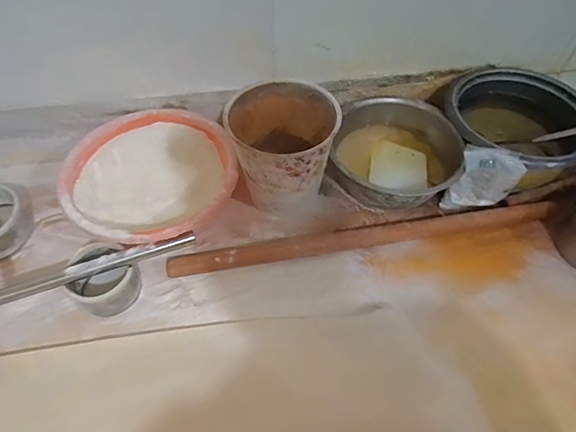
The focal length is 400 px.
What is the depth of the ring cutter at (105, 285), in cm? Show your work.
Edges: (64, 285), (141, 285)
Physical size parallel to the image plane ≈ 12.0 cm
Size in the image = 141 - 64 = 77 px
Depth = focal length × physical size / size in the image = 400 × 12.0 / 77 = 62.3 cm
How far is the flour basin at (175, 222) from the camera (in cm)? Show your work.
Edges: (59, 176), (239, 176)
Physical size parallel to the image plane ≈ 31.5 cm
Size in the image = 239 - 59 = 180 px
Depth = focal length × physical size / size in the image = 400 × 31.5 / 180 = 70.0 cm
